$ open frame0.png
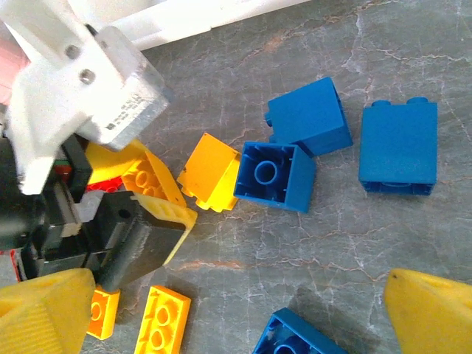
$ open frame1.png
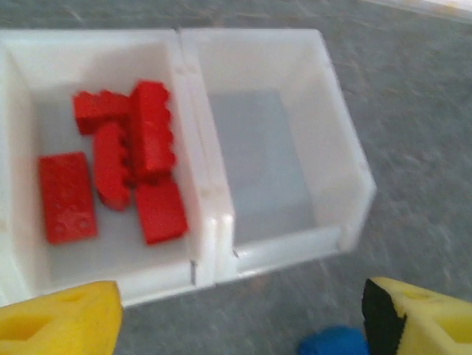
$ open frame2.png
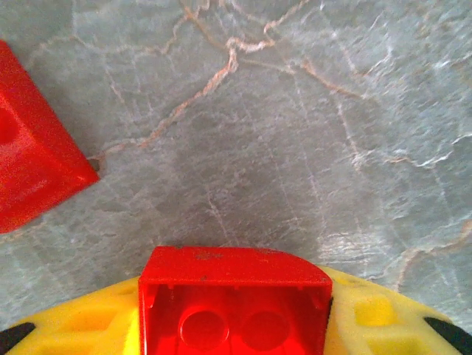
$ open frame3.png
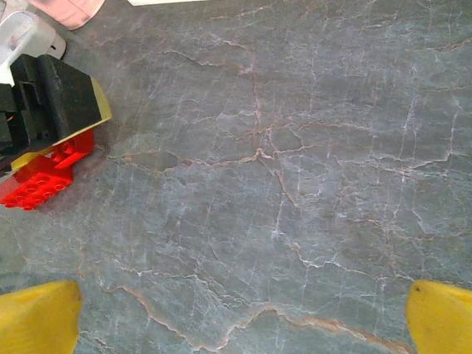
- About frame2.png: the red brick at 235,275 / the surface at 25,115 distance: 65 mm
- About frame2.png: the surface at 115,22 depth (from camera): 84 mm
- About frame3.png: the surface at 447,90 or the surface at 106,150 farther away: the surface at 106,150
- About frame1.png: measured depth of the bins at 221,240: 216 mm
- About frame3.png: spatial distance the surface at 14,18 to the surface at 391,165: 447 mm
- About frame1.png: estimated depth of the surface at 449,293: 323 mm
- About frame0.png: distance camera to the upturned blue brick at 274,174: 151 mm
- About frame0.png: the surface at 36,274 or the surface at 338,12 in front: the surface at 36,274
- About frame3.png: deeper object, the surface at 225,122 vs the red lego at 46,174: the red lego at 46,174
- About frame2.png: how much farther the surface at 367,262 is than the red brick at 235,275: 32 mm
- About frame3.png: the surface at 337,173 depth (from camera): 182 mm
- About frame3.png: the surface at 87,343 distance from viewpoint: 242 mm
